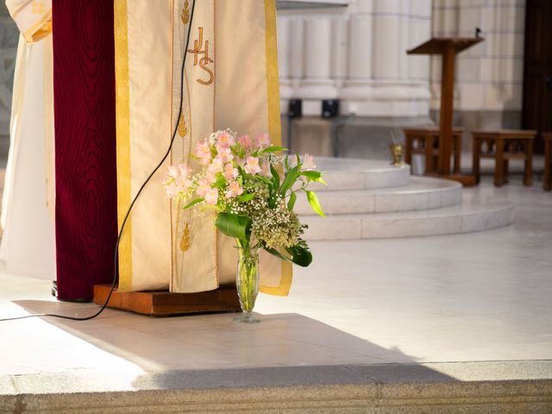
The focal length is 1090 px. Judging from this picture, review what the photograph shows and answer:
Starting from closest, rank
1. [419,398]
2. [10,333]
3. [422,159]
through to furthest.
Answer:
1. [419,398]
2. [10,333]
3. [422,159]

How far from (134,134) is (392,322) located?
1.40 meters

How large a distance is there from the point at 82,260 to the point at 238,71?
111 centimetres

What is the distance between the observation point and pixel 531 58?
52.7 ft

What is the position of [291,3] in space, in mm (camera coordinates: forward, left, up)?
(8992, -125, 1682)

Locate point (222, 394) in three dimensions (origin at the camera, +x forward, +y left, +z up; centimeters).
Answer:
(349, 17, -60)

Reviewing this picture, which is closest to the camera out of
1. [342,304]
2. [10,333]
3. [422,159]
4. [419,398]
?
[419,398]

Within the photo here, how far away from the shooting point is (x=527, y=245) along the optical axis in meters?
7.62

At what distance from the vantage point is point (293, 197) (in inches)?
182

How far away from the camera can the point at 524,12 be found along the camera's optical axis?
15836 millimetres

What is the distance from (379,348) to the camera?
4.23 m

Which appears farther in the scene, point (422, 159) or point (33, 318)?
point (422, 159)

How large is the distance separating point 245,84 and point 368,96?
8.50m

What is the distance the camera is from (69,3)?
15.8 feet

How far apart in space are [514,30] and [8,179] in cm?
1127

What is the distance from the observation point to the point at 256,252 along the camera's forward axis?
4.57 m

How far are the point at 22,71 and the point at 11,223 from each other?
864mm

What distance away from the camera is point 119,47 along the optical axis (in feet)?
15.1

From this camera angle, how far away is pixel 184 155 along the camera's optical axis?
182 inches

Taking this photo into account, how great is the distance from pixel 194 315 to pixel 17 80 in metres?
1.79

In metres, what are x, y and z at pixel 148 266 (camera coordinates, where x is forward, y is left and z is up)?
(4.66, 0.55, -0.25)

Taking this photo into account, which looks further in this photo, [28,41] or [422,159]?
[422,159]

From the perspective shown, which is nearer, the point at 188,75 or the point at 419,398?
the point at 419,398
